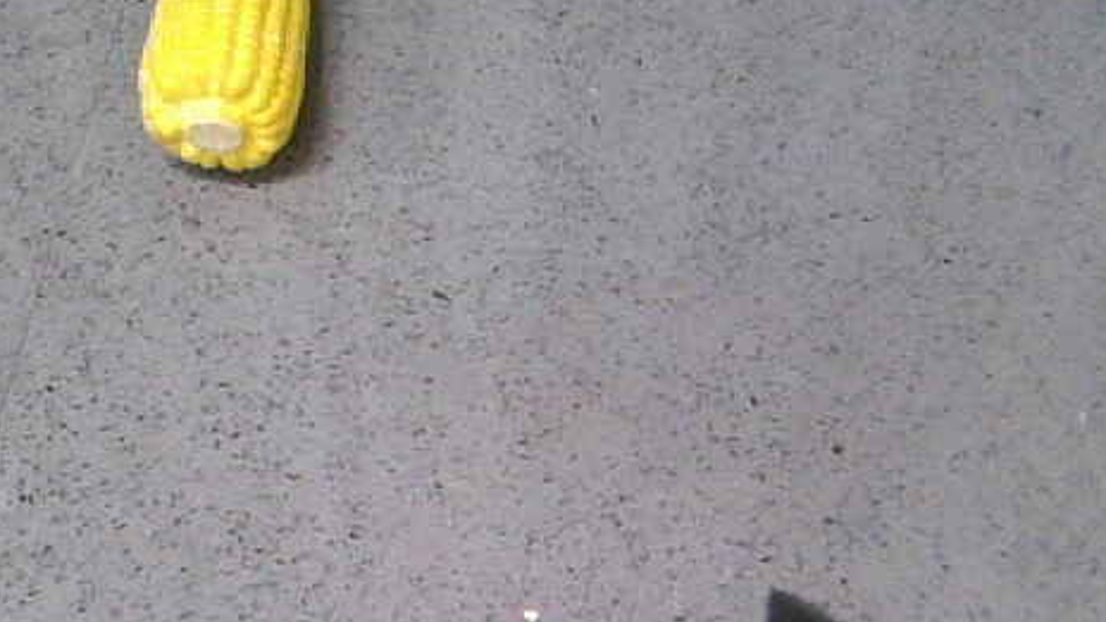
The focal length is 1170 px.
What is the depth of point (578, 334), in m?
0.36
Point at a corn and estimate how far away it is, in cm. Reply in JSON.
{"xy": [225, 56], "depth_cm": 36.9}
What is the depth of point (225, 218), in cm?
38.3
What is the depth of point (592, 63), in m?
0.43
